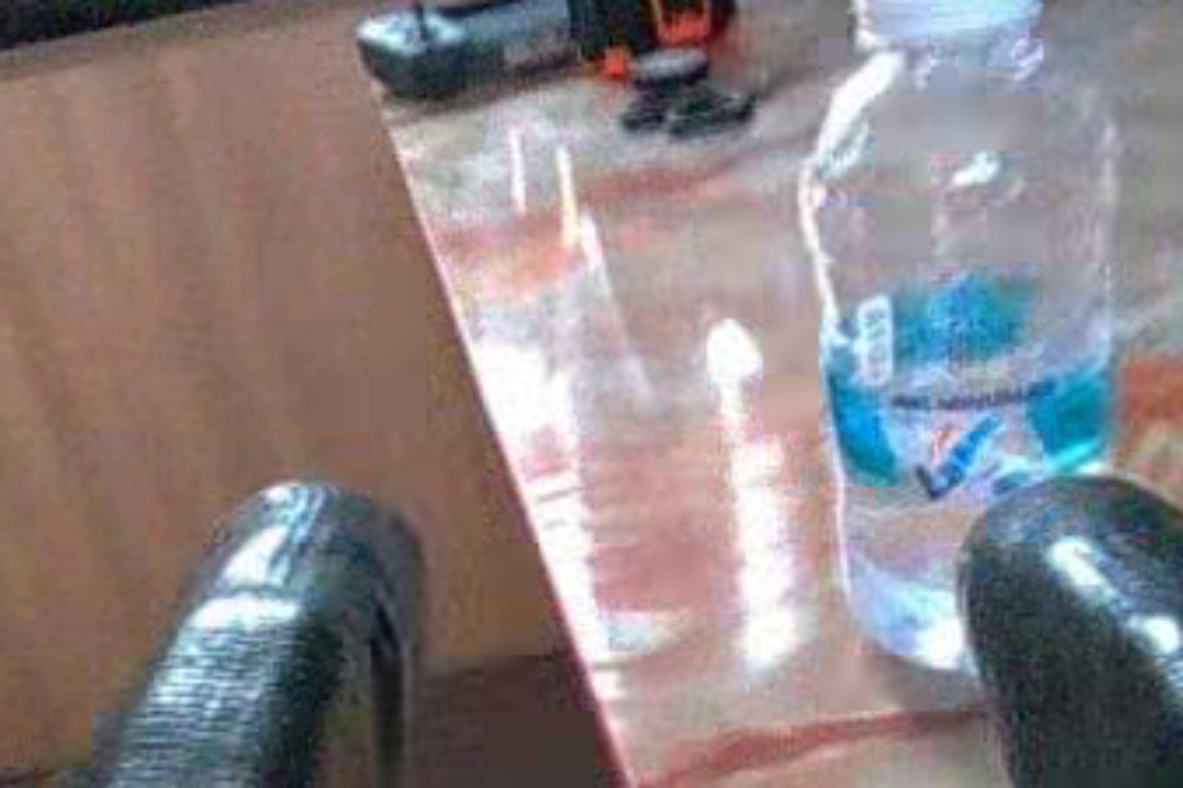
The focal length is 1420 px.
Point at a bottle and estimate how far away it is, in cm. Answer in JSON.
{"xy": [957, 190], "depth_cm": 24.3}
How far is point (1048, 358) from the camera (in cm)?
25.1
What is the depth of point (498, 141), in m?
0.697
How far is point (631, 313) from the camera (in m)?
0.475
